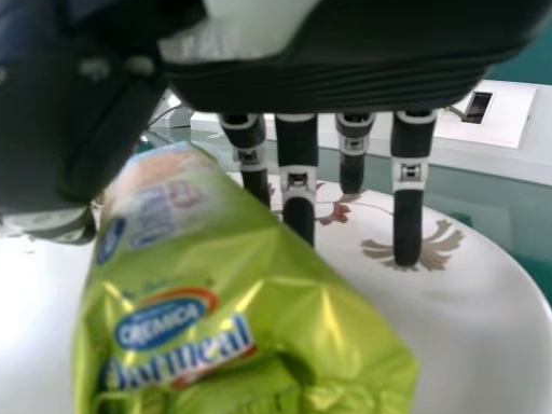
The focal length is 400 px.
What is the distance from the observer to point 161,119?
0.895m

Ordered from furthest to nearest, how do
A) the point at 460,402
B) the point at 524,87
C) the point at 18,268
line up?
the point at 524,87, the point at 18,268, the point at 460,402

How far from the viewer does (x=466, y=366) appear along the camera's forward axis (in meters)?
0.104

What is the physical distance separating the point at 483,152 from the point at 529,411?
1.180 feet

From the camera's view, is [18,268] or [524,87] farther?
[524,87]

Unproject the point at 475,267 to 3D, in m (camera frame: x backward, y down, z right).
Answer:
(-0.151, 0.025, 0.081)

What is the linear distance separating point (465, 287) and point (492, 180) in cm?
25.8

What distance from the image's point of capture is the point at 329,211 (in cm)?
24.5

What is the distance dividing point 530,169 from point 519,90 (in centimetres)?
10.4

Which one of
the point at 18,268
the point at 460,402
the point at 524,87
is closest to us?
the point at 460,402

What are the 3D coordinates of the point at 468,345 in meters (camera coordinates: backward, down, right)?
(-0.113, 0.043, 0.059)

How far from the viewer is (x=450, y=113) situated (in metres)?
0.420

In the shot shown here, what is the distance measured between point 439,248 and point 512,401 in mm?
104

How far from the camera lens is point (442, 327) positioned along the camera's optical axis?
0.127 meters

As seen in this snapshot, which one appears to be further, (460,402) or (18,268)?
(18,268)

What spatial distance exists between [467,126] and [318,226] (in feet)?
0.878

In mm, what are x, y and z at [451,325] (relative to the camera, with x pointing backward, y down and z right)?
(-127, 40, 59)

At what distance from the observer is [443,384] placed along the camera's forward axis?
0.325ft

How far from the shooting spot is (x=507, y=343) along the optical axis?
4.06 inches

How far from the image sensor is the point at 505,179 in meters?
0.358

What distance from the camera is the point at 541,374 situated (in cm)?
8.1

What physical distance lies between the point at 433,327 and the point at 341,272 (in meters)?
0.054
